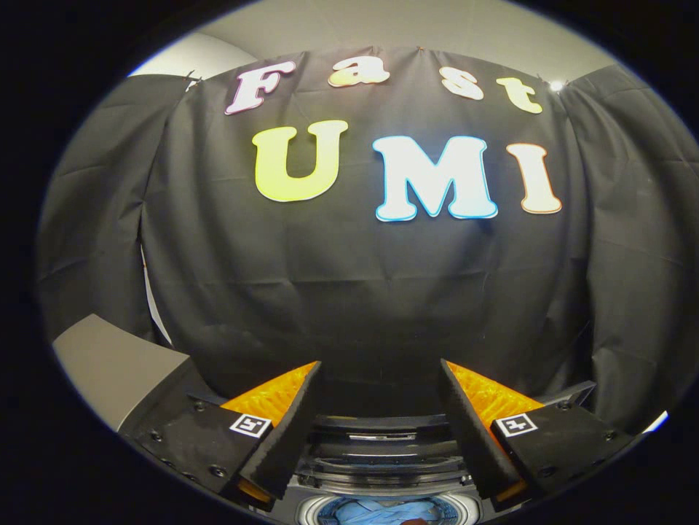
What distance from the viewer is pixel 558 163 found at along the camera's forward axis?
53.4 cm

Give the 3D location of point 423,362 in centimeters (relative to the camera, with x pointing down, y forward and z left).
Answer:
(36.6, 67.5, -22.8)

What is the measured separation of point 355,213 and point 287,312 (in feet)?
1.36

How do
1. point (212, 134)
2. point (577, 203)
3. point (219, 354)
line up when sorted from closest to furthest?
point (577, 203) < point (212, 134) < point (219, 354)

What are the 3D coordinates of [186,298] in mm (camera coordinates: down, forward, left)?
(139, 721, 610)

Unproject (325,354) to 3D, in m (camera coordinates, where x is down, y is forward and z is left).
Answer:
(0.347, 0.735, 0.087)

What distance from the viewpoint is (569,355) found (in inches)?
22.48

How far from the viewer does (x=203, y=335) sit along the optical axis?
0.75 metres

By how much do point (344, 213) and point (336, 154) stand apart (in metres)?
0.22

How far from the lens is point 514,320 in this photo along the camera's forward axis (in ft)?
2.04

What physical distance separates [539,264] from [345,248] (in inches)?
24.67

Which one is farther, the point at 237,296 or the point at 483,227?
the point at 237,296

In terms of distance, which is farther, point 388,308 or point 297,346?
point 297,346

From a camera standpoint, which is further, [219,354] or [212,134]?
[219,354]

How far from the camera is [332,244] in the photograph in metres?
0.69

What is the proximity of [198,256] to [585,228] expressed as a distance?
4.458ft

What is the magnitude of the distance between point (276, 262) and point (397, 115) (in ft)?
2.18

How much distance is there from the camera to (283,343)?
2.489 ft

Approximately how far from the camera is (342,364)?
28.62 inches

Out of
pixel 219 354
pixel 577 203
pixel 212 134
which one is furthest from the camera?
pixel 219 354

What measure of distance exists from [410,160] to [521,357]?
87.0 centimetres

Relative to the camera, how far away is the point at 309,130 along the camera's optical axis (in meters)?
0.67

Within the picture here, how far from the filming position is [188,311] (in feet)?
2.39
